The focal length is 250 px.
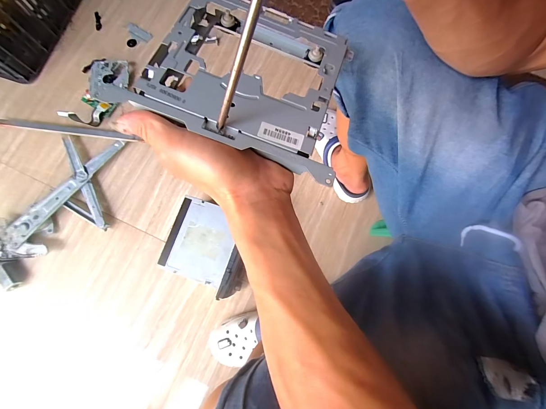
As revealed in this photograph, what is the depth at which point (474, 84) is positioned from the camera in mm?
258

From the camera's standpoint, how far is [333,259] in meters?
0.686

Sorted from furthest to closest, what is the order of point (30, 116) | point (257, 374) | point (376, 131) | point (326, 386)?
point (30, 116)
point (376, 131)
point (257, 374)
point (326, 386)

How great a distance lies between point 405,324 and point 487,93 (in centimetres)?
26.9

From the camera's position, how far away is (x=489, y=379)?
26.8 cm

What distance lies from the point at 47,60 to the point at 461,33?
1.111 m

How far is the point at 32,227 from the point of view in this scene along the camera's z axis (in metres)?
0.687

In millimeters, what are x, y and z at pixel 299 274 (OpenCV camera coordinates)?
(19, 50, 179)

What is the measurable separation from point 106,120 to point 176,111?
75.0 centimetres

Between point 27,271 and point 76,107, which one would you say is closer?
point 27,271

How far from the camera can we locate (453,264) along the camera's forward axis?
332mm

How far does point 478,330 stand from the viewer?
29.4 cm

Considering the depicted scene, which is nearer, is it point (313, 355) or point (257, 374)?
point (313, 355)

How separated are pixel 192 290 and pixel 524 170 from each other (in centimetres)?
69.7

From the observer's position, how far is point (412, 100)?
0.270 m

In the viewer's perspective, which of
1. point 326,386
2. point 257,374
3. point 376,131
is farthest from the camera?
point 376,131

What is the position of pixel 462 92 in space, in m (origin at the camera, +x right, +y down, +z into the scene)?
(0.197, -0.117, 0.262)

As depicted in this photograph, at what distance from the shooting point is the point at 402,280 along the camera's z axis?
341mm

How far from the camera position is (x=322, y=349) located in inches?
6.35

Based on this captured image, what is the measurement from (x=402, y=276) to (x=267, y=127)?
0.932 ft

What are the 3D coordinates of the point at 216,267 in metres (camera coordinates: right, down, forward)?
(-0.131, 0.146, 0.587)

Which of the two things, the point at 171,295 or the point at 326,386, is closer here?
the point at 326,386

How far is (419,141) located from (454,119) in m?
0.039
